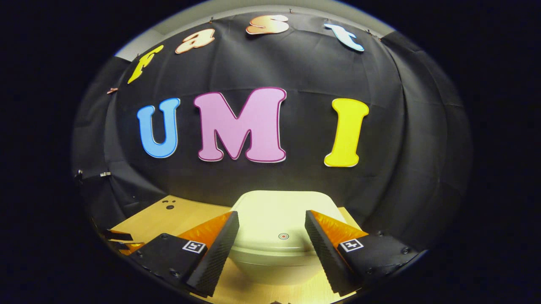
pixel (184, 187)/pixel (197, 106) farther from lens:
pixel (184, 187)
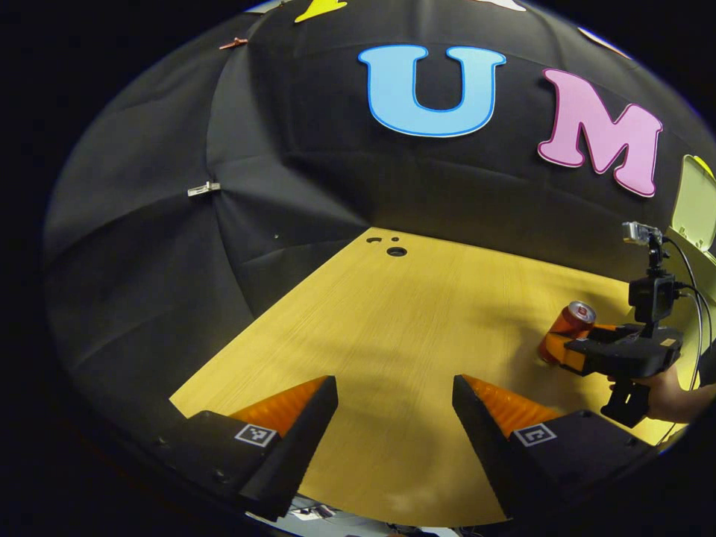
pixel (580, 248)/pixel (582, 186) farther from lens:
pixel (580, 248)
